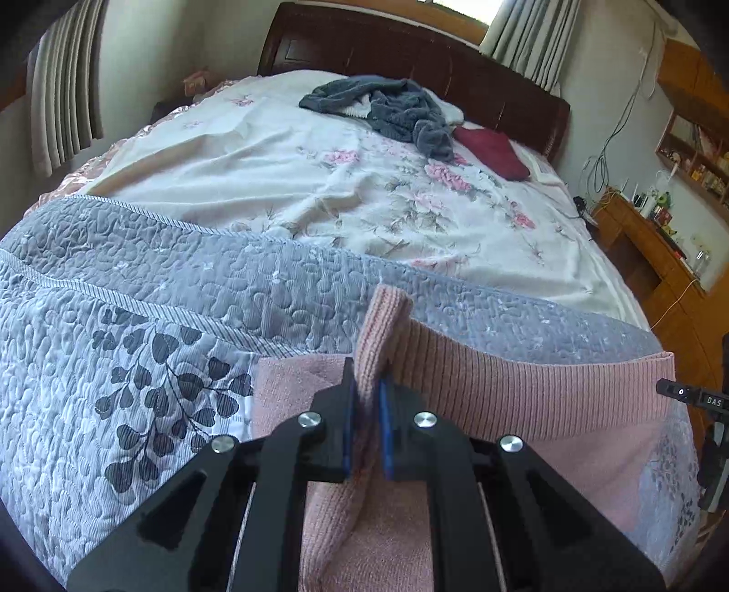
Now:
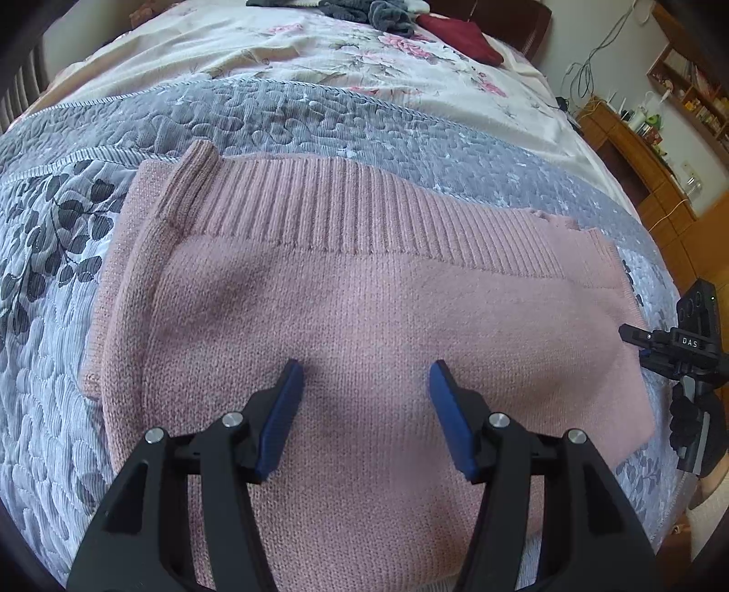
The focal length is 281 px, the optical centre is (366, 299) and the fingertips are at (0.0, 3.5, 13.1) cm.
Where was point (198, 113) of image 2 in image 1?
[296, 297]
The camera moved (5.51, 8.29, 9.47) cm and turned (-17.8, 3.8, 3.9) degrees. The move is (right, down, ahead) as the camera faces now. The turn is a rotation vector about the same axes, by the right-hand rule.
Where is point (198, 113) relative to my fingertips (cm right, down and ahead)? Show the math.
Same point in image 1: (296, 297)
Lens distortion: too large to triangulate
Estimated depth ≈ 17.6 cm
Right of the camera ≈ -15.0 cm
Down from the camera ≈ -16.7 cm
From the fingertips = (right, down, depth) - fingertips = (-15.0, -16.7, 17.6) - (0.0, 3.5, 13.1) = (-15.0, -20.2, 4.5) cm
Would the fingertips close on that exact spot? no
